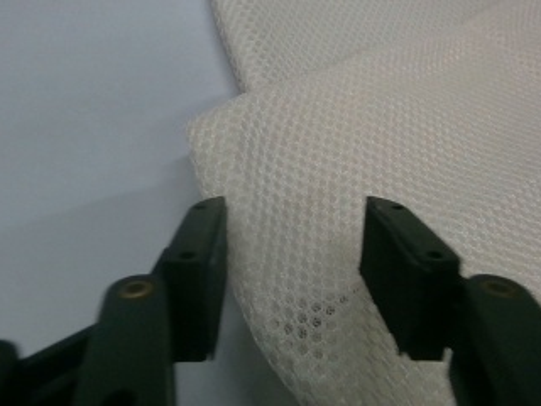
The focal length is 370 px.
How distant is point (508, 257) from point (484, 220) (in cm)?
1.7

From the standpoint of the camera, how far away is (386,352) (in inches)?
3.81

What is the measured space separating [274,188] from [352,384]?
60 millimetres

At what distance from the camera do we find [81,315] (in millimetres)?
122

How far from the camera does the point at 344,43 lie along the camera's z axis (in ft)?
0.628

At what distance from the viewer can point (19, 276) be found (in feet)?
0.399

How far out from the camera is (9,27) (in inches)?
5.98

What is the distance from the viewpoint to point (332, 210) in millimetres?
121

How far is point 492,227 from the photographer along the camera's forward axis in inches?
5.96

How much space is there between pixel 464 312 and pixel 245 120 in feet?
0.287

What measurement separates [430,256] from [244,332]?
6.8 cm

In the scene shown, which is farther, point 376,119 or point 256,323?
point 376,119

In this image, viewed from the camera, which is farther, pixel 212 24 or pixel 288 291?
pixel 212 24

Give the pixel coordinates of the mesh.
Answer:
(409, 127)

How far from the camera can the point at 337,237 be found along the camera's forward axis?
11.6cm

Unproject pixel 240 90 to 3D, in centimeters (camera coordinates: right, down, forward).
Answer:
(-1.4, -5.2, 16.9)

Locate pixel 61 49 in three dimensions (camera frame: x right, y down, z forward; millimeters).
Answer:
(-90, -66, 155)

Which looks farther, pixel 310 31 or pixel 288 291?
pixel 310 31
